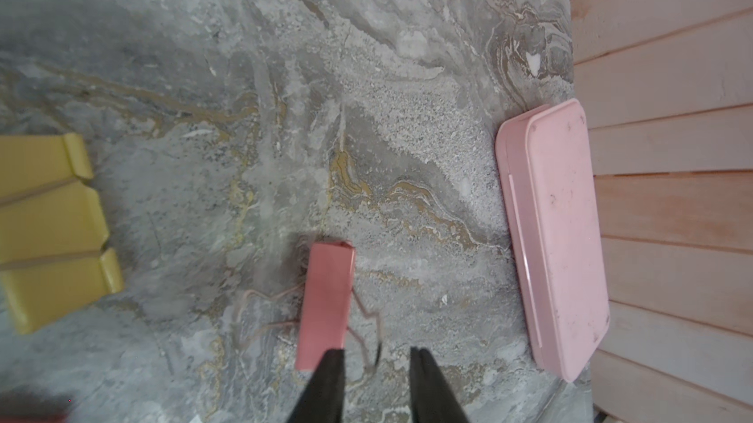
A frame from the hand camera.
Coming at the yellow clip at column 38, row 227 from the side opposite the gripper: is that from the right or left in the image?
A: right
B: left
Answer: B: left
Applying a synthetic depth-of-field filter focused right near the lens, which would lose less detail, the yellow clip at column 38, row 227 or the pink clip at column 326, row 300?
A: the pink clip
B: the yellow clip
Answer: B: the yellow clip
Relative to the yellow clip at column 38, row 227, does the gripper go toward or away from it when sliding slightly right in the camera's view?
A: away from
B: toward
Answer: A: away from
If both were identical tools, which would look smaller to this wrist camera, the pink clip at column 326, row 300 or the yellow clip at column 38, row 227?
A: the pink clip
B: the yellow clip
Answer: A: the pink clip
